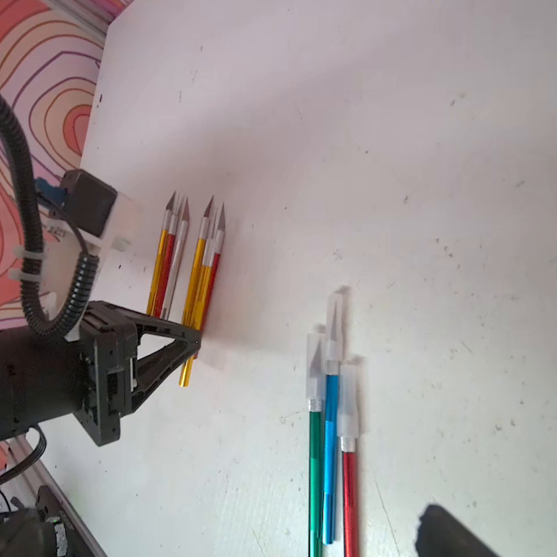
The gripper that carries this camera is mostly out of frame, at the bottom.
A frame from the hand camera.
The whitish protective cap seen at <315, 344> has a depth from the camera of 10.3 inches.
The off-center distance of the whitish protective cap seen at <315, 344> from the gripper centerline is 2.1 inches right.
